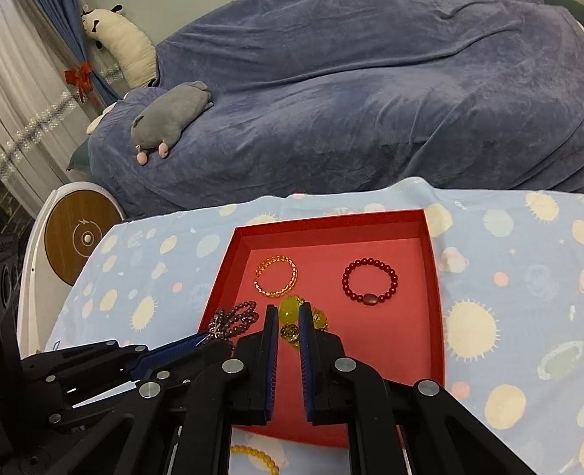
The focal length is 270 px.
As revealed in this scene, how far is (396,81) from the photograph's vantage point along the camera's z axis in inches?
28.57

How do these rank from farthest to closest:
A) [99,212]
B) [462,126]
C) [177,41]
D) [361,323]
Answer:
[177,41]
[99,212]
[462,126]
[361,323]

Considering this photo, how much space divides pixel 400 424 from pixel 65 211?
4.232 ft

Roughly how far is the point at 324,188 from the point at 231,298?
0.62 meters

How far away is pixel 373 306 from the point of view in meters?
0.28

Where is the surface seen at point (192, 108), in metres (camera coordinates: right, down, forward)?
(-0.434, -0.573, 1.039)

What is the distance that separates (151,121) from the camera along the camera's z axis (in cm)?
91.5

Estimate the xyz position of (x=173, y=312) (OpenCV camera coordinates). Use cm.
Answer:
(-17.6, 11.0, 36.1)

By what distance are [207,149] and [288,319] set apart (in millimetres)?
876

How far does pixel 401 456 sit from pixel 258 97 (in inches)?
46.98

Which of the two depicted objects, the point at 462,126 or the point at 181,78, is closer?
the point at 462,126

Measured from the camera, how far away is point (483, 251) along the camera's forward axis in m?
0.27

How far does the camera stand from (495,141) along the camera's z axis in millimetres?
580

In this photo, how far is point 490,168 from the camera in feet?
2.10

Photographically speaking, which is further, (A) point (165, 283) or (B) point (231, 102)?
(B) point (231, 102)

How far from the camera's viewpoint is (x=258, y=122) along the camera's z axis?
0.85 metres

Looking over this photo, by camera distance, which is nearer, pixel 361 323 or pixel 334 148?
pixel 361 323

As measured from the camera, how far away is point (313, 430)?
0.681 feet

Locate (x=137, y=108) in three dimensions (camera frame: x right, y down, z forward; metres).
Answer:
(-0.794, -0.674, 1.117)

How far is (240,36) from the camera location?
0.98m

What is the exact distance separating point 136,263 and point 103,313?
12.6cm

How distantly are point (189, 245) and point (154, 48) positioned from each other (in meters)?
1.62

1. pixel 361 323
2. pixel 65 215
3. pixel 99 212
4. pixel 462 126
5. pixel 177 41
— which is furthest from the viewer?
pixel 177 41
